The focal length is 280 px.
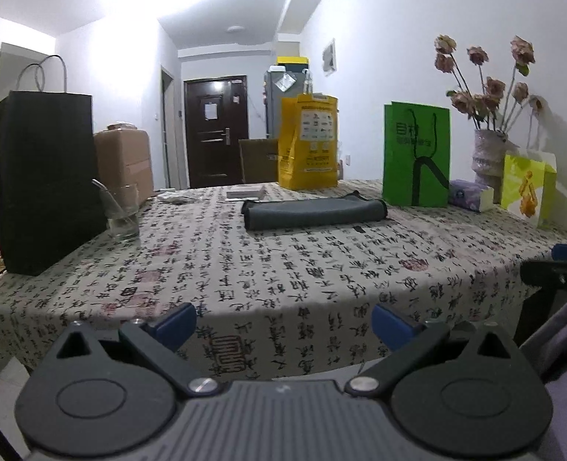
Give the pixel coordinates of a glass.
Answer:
(121,212)

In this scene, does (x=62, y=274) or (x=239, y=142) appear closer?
(x=62, y=274)

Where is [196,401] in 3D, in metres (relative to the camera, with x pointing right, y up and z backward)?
(-0.019, -0.038, -0.050)

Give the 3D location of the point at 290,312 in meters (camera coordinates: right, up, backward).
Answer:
(0.008, -0.086, -0.282)

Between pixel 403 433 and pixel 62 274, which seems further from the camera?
pixel 62 274

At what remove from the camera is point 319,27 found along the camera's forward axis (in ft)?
8.160

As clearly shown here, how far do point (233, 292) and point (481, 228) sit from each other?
1.728 feet

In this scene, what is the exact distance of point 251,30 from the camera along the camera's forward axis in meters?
3.442

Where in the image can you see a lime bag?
(528, 188)

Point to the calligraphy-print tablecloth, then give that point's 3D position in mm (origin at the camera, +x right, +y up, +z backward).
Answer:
(271, 271), at (-16, -54, -359)

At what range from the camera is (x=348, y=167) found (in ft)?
7.554

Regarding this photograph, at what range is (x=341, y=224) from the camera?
534mm

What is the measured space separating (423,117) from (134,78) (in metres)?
3.058

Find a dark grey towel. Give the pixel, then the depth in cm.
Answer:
[314,211], 53.0 cm

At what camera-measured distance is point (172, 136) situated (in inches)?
158.49

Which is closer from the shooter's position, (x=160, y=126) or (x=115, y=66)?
(x=115, y=66)

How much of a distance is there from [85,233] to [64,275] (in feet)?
0.545

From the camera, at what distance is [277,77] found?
120.93 inches

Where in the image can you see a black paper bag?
(46,179)

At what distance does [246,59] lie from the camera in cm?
432.3

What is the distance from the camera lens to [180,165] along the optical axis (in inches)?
175.39

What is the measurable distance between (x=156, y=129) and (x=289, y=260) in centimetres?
346.0

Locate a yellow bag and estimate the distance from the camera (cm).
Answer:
[309, 140], 81.8 cm
